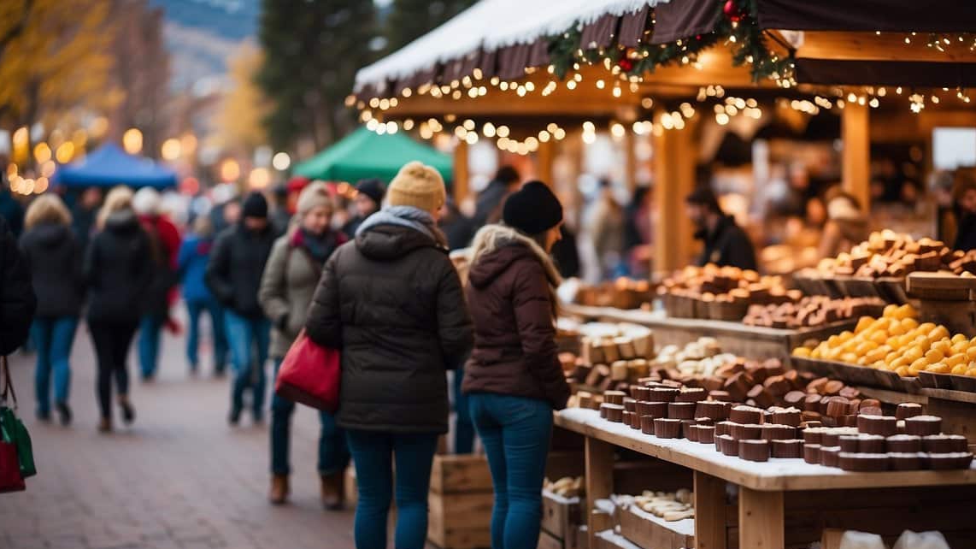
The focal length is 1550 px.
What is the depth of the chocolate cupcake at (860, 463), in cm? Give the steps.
Opposite edges: (838, 461), (889, 463)
Actual size ≈ 17.9 cm
Size in the image = √((889 - 838)² + (463 - 461)²) = 51 px
Distance from the camera = focal length · actual size / size in the image = 1550 · 17.9 / 51 = 544.0 cm
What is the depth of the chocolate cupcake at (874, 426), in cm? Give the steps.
Opposite edges: (856, 423), (897, 428)
Actual size ≈ 15.1 cm
Size in the image = √((897 - 856)² + (428 - 423)²) = 41 px
Distance from the camera = focal length · actual size / size in the image = 1550 · 15.1 / 41 = 570.9 cm
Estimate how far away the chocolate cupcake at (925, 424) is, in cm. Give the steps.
Opposite edges: (904, 425), (941, 425)
Actual size ≈ 13.7 cm
Size in the image = 941 - 904 = 37 px
Distance from the camera = focal length · actual size / size in the image = 1550 · 13.7 / 37 = 573.9 cm
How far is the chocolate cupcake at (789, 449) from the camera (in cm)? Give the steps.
Opposite edges: (770, 448), (803, 448)
Actual size ≈ 12.0 cm
Size in the image = 803 - 770 = 33 px
Distance from the camera = focal length · actual size / size in the image = 1550 · 12.0 / 33 = 563.6 cm
